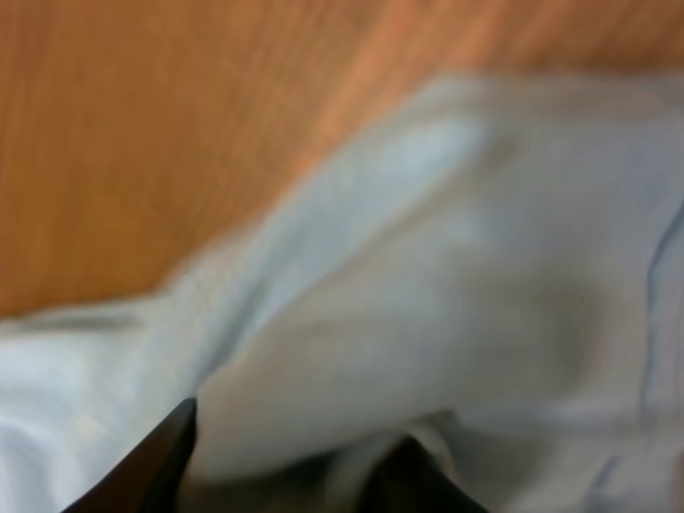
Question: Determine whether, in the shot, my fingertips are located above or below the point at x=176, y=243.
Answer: Below.

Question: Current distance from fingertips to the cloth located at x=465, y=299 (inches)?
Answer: 2.0 inches.

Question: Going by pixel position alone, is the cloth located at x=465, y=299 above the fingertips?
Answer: Yes.

